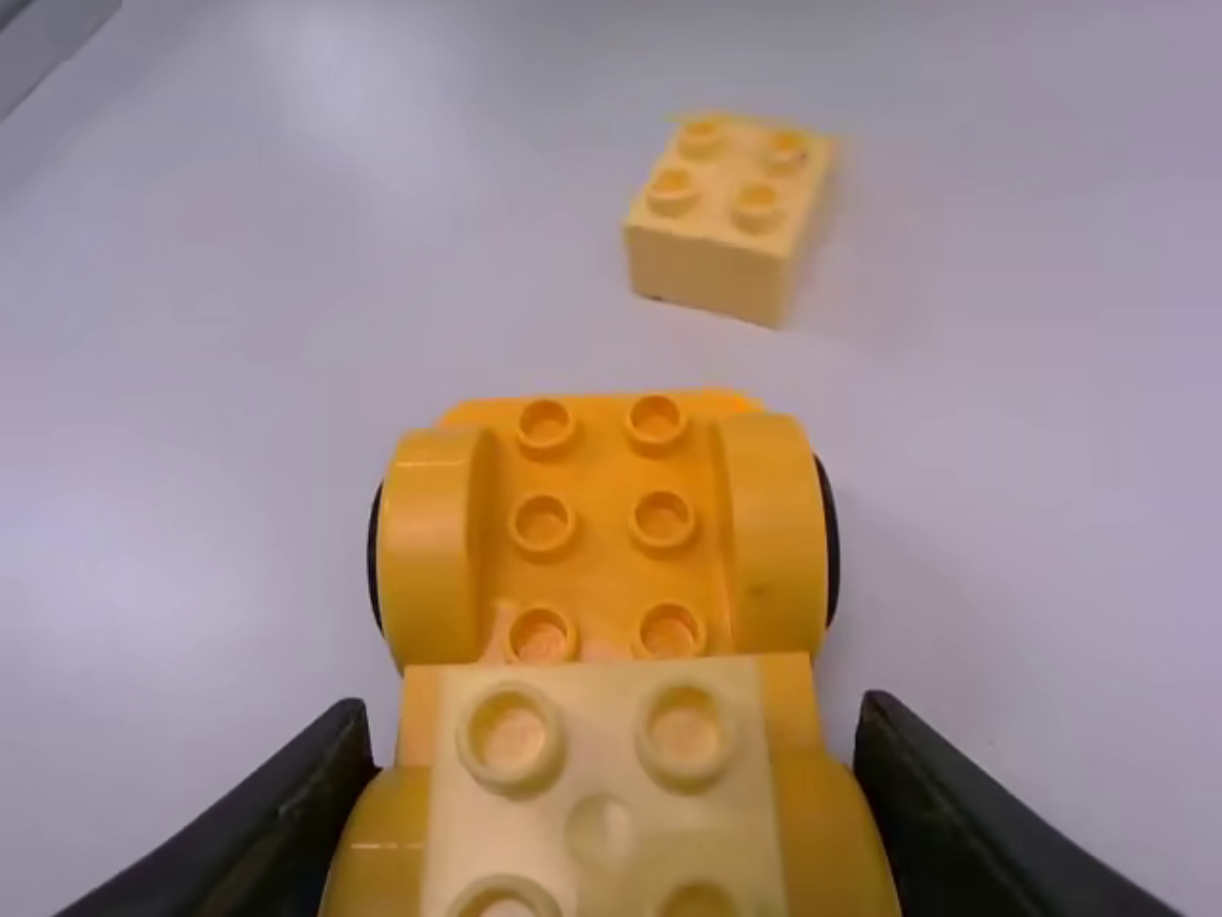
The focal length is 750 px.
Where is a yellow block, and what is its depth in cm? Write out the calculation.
Position in the image: (566, 526)
Opposite edges: (378, 535), (824, 519)
Size in pixels = √((824 - 378)² + (535 - 519)²) = 446 px
True size ≈ 5.2 cm
Distance from the camera = focal length × true size / size in pixels = 750 × 5.2 / 446 = 8.7 cm
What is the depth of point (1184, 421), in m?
0.124
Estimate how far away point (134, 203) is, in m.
0.193
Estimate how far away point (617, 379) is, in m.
0.143
